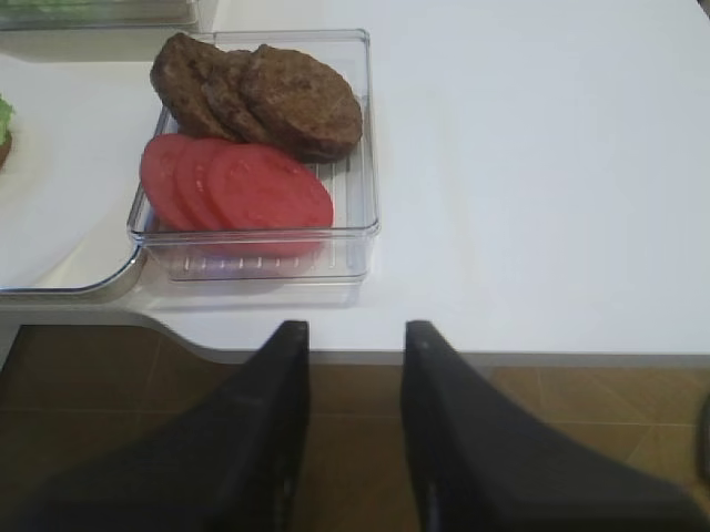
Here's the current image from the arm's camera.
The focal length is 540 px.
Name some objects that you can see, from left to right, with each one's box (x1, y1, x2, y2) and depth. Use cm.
- green lettuce: [0, 96, 13, 145], 38.3 cm
- clear plastic container: [128, 30, 379, 283], 33.5 cm
- red tomato slice: [140, 134, 196, 231], 30.6 cm
- brown meat patty: [150, 33, 241, 141], 34.4 cm
- red tomato slice: [174, 139, 234, 231], 31.1 cm
- brown meat patty: [203, 51, 278, 146], 34.6 cm
- red tomato slice: [207, 144, 334, 256], 32.1 cm
- brown meat patty: [240, 44, 363, 162], 36.3 cm

